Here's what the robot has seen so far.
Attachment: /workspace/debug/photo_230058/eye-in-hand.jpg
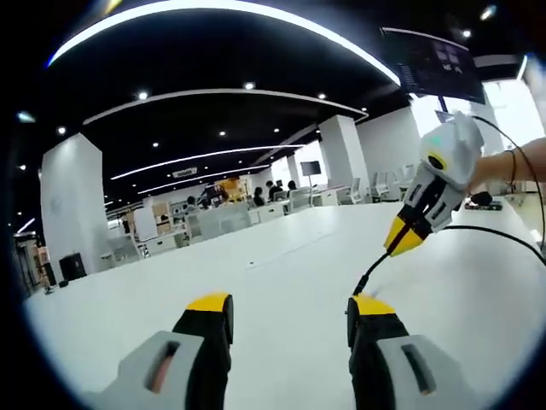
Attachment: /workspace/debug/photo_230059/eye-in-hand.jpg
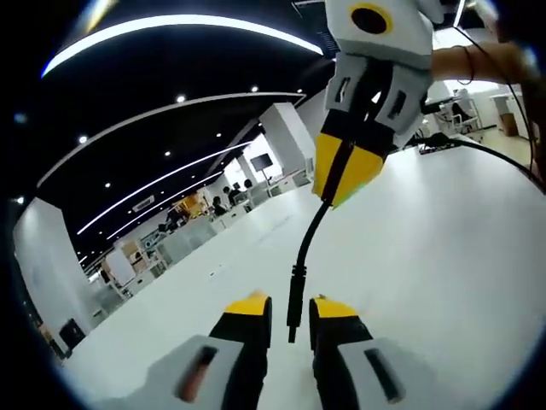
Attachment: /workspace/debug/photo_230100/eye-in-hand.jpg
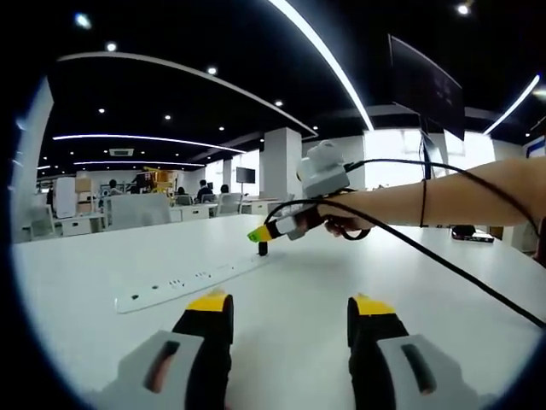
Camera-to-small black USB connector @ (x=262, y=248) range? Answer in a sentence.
Looking through the camera, the small black USB connector @ (x=262, y=248) is about 0.33 meters away.
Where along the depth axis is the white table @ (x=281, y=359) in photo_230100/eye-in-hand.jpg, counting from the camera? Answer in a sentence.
Measured from the camera, the white table @ (x=281, y=359) in photo_230100/eye-in-hand.jpg is 0.10 meters away.
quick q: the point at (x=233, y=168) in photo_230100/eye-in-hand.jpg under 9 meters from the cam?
yes
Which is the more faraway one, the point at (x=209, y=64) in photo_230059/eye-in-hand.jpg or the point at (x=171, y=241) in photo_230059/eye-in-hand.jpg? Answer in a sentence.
Of the point at (x=209, y=64) in photo_230059/eye-in-hand.jpg and the point at (x=171, y=241) in photo_230059/eye-in-hand.jpg, the one sitting further away is the point at (x=209, y=64) in photo_230059/eye-in-hand.jpg.
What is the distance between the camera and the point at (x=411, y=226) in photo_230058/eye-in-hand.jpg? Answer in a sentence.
The estimated depth of the point at (x=411, y=226) in photo_230058/eye-in-hand.jpg from the camera is 0.20 meters.
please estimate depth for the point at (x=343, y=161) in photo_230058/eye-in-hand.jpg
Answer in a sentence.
Along the camera's viewing axis, the point at (x=343, y=161) in photo_230058/eye-in-hand.jpg is 4.28 meters out.
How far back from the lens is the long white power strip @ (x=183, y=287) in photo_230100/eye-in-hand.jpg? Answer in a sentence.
Along the camera's viewing axis, the long white power strip @ (x=183, y=287) in photo_230100/eye-in-hand.jpg is 0.19 meters out.
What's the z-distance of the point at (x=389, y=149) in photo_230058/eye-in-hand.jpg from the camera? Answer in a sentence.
The camera depth at the point at (x=389, y=149) in photo_230058/eye-in-hand.jpg is 4.45 meters.
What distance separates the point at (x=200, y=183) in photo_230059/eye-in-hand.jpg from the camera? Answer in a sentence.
As far as I can tell, the point at (x=200, y=183) in photo_230059/eye-in-hand.jpg is 5.67 meters from the camera.
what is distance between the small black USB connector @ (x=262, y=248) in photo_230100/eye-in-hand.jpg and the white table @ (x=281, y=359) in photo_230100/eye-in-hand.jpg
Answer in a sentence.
The white table @ (x=281, y=359) in photo_230100/eye-in-hand.jpg lies at a distance from the small black USB connector @ (x=262, y=248) in photo_230100/eye-in-hand.jpg of about 0.24 meters.
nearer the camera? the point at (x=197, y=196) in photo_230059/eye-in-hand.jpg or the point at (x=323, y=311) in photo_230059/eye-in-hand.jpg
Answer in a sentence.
Between the point at (x=323, y=311) in photo_230059/eye-in-hand.jpg and the point at (x=197, y=196) in photo_230059/eye-in-hand.jpg, the nearer to the camera turns out to be the point at (x=323, y=311) in photo_230059/eye-in-hand.jpg.
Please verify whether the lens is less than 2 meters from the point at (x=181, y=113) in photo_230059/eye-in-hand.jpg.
no
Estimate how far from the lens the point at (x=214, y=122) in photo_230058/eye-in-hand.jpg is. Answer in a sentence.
Measured from the camera, the point at (x=214, y=122) in photo_230058/eye-in-hand.jpg is 3.46 meters away.
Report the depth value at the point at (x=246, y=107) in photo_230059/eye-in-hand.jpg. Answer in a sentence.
The point at (x=246, y=107) in photo_230059/eye-in-hand.jpg sits 3.85 meters from the camera.
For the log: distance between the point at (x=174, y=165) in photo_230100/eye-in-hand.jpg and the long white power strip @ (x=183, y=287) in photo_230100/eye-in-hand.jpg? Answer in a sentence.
The real-world distance between the point at (x=174, y=165) in photo_230100/eye-in-hand.jpg and the long white power strip @ (x=183, y=287) in photo_230100/eye-in-hand.jpg is approximately 6.92 meters.
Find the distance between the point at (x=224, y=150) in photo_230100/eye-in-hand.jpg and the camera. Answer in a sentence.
Along the camera's viewing axis, the point at (x=224, y=150) in photo_230100/eye-in-hand.jpg is 5.48 meters out.
